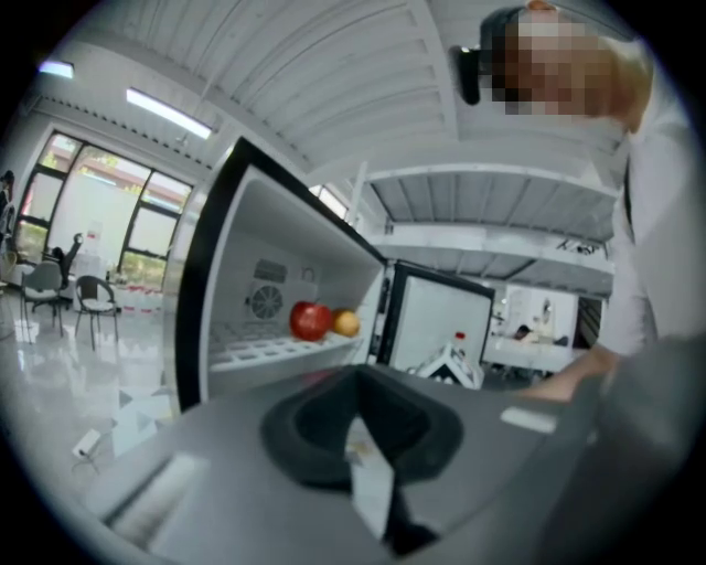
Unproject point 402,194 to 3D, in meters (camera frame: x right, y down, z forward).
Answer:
(0.313, -0.580, 1.006)

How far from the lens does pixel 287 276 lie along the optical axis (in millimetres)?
420

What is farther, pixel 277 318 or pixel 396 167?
pixel 396 167

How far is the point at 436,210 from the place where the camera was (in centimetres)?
110.7

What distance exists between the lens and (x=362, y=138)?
5.123 feet

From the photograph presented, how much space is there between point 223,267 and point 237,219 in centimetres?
10.9

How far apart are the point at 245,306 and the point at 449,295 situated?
1.760ft

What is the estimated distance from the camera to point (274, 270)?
38.5 cm

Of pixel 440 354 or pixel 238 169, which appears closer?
pixel 238 169

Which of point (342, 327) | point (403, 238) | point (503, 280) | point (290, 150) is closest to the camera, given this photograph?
point (342, 327)

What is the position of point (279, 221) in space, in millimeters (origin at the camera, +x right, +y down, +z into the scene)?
(-113, -92, 231)

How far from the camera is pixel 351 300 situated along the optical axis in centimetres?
45.9

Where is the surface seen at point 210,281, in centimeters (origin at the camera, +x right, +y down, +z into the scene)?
(-12.1, 0.0, 11.4)

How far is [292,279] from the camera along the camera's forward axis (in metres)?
0.438

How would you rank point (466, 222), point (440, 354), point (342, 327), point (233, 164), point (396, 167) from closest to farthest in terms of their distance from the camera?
point (233, 164)
point (440, 354)
point (342, 327)
point (466, 222)
point (396, 167)

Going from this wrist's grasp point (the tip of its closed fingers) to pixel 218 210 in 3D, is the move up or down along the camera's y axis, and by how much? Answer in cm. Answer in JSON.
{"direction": "up", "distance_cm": 11.4}

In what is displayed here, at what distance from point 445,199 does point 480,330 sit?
0.882 meters

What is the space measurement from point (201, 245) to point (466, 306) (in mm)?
596

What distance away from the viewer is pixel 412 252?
2.706ft

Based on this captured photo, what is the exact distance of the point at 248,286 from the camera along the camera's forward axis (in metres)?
0.334

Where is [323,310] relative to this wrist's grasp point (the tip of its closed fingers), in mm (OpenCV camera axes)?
(-65, -1, 189)

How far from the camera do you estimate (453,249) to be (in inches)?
25.51

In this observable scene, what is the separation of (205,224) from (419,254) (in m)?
0.876

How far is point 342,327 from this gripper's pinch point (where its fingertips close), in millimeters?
275

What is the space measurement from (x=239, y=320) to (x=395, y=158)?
1.945 m

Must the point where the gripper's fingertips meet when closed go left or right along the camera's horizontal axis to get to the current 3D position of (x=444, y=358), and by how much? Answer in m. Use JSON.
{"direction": "right", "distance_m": 0.095}
